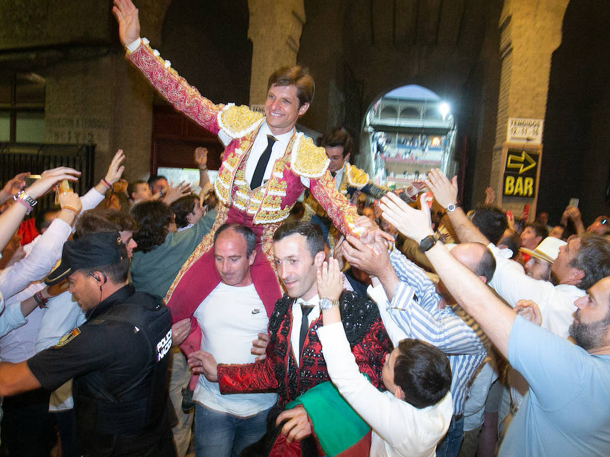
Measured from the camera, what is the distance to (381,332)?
6.74ft

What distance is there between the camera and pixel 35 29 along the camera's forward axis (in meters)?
8.97

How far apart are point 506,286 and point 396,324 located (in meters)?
0.81

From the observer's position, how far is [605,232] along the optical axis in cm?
510

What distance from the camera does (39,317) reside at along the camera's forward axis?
295 centimetres

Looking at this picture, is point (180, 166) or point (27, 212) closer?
point (27, 212)

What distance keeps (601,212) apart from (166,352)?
11.3 metres

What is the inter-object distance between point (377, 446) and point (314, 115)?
875 centimetres

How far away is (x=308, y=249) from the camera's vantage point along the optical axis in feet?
6.85

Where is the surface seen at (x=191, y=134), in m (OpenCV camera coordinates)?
(-2.33, -1.98, 9.11)

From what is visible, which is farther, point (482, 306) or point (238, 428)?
point (238, 428)

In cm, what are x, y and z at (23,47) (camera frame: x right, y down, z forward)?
(-551, -359, 890)

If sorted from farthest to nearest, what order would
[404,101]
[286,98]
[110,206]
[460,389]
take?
[404,101] > [110,206] > [286,98] > [460,389]

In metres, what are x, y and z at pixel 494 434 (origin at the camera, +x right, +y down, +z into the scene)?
(1.45, 1.57, 3.11)

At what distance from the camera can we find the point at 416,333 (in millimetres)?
1965

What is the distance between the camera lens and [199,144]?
9260 millimetres

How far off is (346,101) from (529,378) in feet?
37.4

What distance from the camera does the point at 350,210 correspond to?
2367mm

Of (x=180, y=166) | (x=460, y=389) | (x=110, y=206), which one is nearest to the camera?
(x=460, y=389)

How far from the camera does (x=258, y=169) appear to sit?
2.73 metres

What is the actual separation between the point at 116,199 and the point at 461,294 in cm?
544

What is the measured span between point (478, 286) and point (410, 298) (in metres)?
0.48

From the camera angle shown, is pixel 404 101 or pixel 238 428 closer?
pixel 238 428
